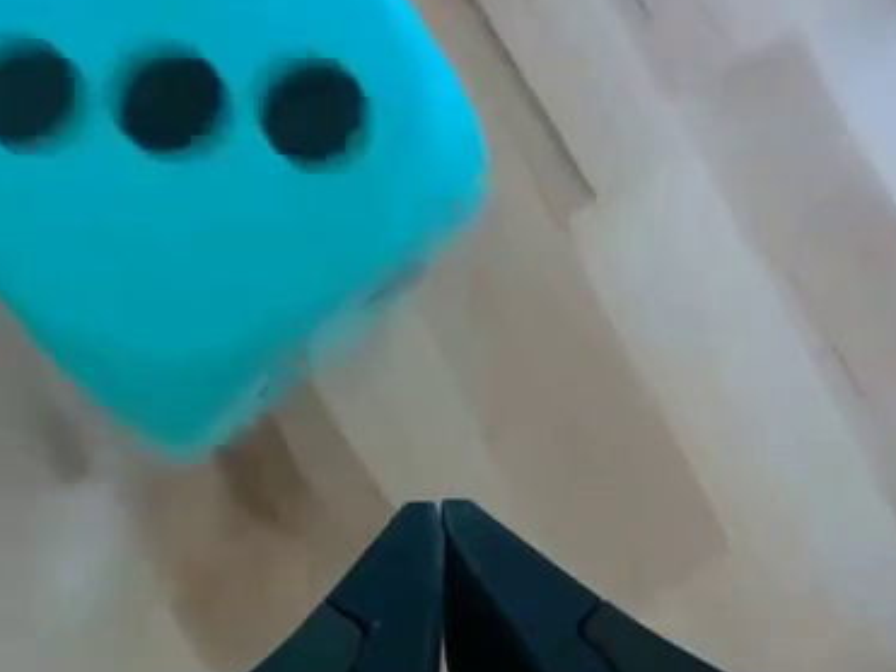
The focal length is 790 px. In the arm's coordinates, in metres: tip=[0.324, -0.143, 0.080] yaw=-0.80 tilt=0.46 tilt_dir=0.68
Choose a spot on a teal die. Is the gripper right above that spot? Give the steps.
Teal die: pixel (177, 184)
Where the gripper would land: (403, 517)
Offset right in the image ~ -0.042 m
Offset up in the image ~ 0.055 m
Image right, in the arm's axes = (cos(yaw), sin(yaw)) = (cos(-0.80), sin(-0.80)) = (0.697, -0.717)
Image up, in the arm's axes = (-sin(yaw), cos(yaw)) = (0.717, 0.697)
Move = offset right * image right + offset up * image up = -0.042 * (0.697, -0.717) + 0.055 * (0.717, 0.697) = (0.010, 0.068) m
Target = tip + move = (0.324, -0.143) + (0.010, 0.068) = (0.334, -0.075) m
Length of the move = sqrt(0.010**2 + 0.068**2) = 0.069 m
Lined up (within 0.02 m)? 0.069 >= 0.02, so no
